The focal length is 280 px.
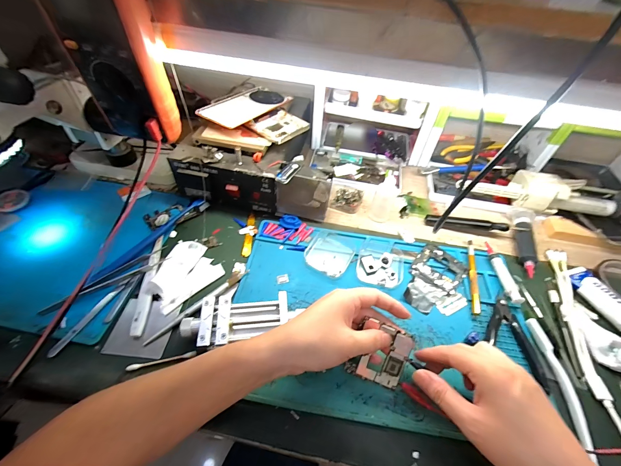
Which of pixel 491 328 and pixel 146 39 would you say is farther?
pixel 491 328

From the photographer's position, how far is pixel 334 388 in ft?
0.997

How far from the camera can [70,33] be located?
25.2 cm

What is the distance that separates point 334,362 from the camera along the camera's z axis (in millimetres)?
253

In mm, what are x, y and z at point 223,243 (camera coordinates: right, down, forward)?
(-131, 16, 423)

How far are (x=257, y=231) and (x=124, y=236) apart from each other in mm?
188

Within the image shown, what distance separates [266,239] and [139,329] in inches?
7.66

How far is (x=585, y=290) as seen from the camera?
1.266 feet

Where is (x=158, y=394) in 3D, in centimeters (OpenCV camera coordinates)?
(-12.6, 13.4, 23.3)

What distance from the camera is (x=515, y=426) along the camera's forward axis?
0.213 metres

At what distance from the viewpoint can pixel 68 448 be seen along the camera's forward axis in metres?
0.209

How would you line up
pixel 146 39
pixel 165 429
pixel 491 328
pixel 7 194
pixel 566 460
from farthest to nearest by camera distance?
1. pixel 7 194
2. pixel 491 328
3. pixel 146 39
4. pixel 165 429
5. pixel 566 460

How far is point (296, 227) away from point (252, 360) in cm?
22.7

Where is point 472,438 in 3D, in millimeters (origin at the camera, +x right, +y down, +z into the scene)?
(133, 168, 229)

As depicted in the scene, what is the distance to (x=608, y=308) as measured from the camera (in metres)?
0.365

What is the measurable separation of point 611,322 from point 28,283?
0.823 meters

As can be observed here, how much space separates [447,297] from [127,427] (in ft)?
1.216

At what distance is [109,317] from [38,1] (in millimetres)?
316

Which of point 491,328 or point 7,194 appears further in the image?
point 7,194

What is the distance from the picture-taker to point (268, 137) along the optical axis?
1.356 feet

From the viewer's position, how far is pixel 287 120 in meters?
0.451

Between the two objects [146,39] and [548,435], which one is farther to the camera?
[146,39]

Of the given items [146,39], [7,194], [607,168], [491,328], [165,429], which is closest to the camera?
[165,429]
